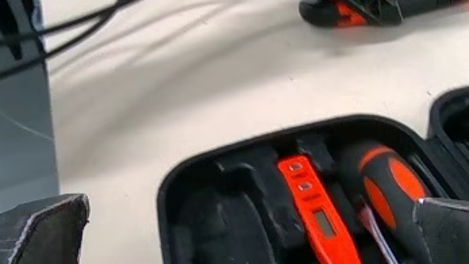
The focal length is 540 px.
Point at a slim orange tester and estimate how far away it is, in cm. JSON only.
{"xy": [326, 234], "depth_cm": 24.4}
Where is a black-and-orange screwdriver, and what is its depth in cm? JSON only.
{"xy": [392, 191], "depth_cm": 25.2}
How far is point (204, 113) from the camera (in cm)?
33.3
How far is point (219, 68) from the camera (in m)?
0.363
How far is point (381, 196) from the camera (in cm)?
25.4
